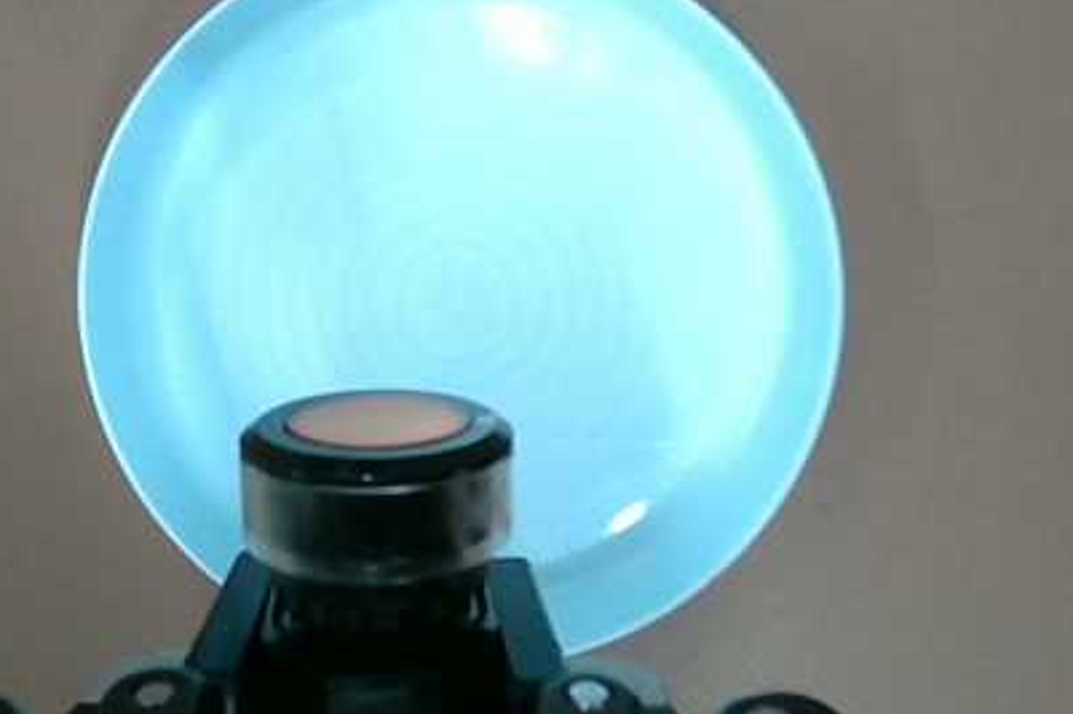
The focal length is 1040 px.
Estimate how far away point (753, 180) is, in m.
0.256
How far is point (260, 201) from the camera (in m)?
0.265
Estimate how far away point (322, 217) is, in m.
0.265
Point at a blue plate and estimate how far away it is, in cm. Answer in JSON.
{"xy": [461, 159], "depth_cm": 26.2}
